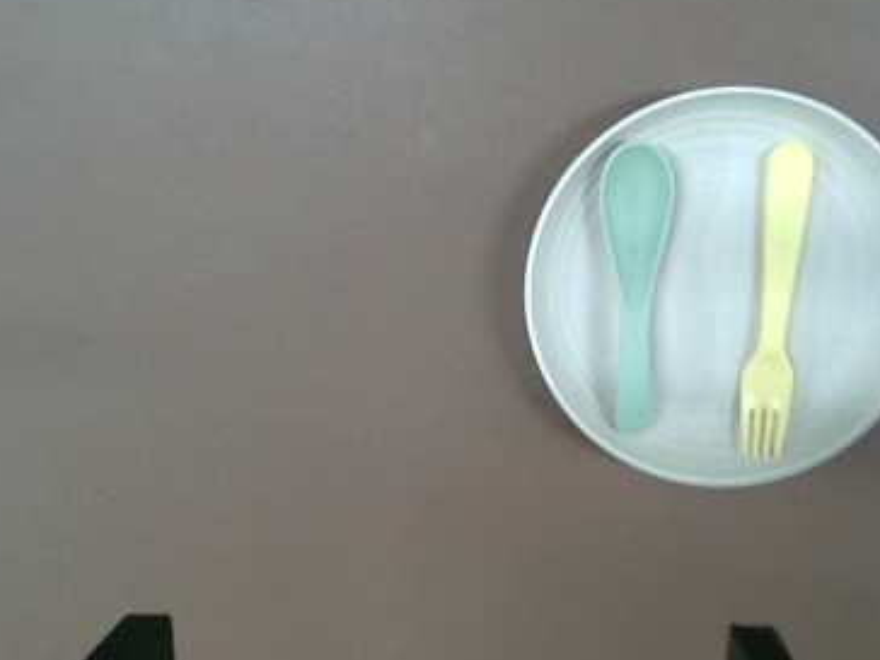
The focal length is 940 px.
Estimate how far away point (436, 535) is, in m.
0.521
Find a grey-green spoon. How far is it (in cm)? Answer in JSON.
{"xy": [637, 279], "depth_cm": 47.2}
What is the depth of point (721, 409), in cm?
49.6
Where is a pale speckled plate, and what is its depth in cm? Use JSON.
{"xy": [709, 315], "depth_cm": 48.6}
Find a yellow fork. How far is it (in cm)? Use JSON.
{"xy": [782, 284], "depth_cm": 47.2}
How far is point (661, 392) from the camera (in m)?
0.495
